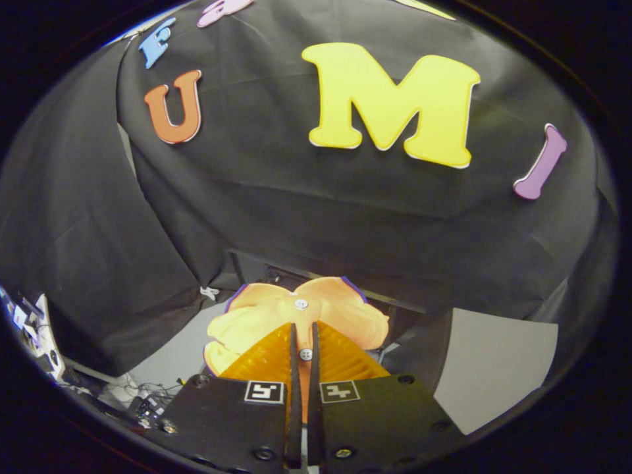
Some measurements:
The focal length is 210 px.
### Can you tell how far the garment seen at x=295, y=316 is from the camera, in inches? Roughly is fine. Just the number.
5

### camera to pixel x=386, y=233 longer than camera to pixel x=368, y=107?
yes

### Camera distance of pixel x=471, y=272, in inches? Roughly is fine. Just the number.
24

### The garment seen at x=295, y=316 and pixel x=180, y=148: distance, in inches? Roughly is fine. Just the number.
32

